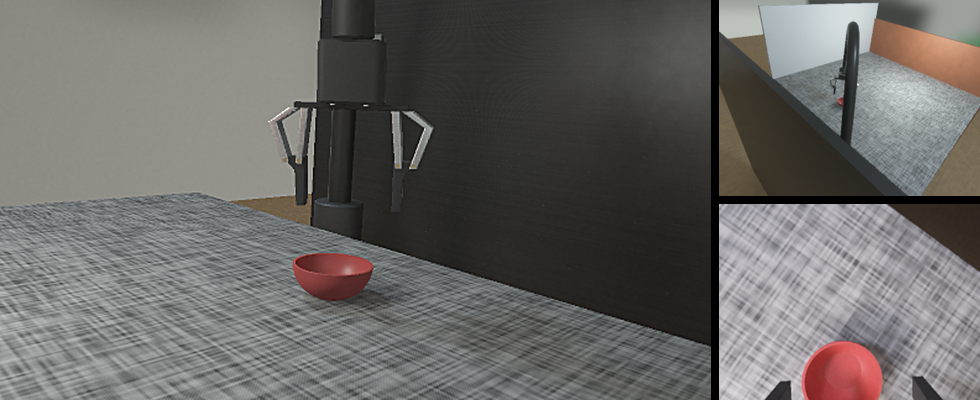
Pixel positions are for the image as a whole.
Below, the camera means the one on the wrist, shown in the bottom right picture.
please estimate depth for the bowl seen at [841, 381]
Approx. 25.1 cm.

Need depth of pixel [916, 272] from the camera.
Approx. 24.9 cm.

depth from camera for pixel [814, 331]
Approx. 25.2 cm.

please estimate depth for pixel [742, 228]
Approx. 24.4 cm.

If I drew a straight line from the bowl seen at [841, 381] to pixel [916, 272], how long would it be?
Approx. 16.0 cm.

